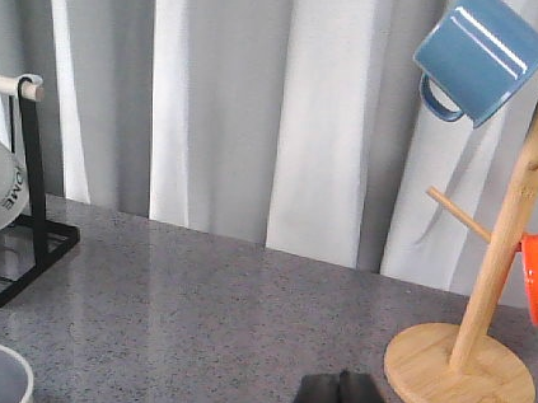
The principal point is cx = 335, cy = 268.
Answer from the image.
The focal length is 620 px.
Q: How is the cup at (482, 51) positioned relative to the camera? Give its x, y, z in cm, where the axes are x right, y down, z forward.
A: [9.3, -13.7, 39.8]
